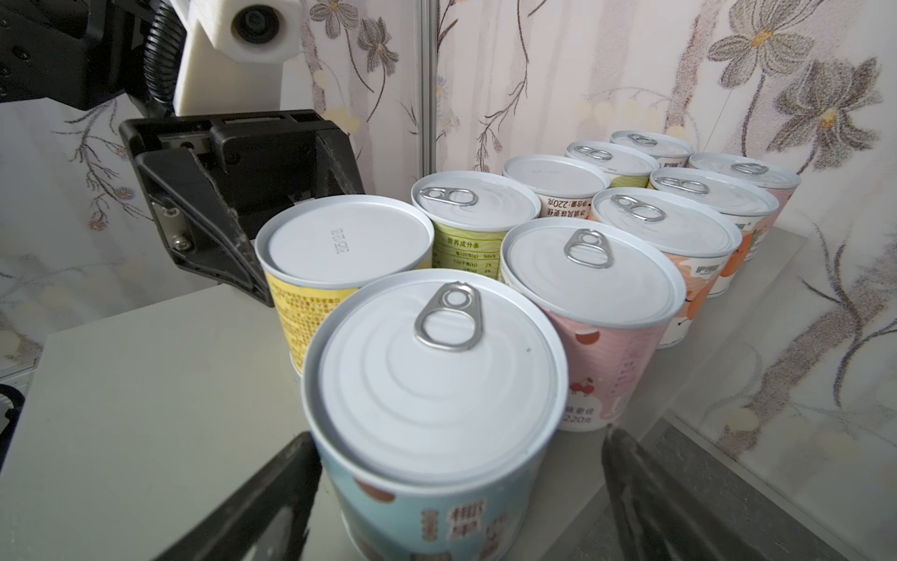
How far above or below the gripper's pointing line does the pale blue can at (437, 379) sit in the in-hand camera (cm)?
Up by 2.2 cm

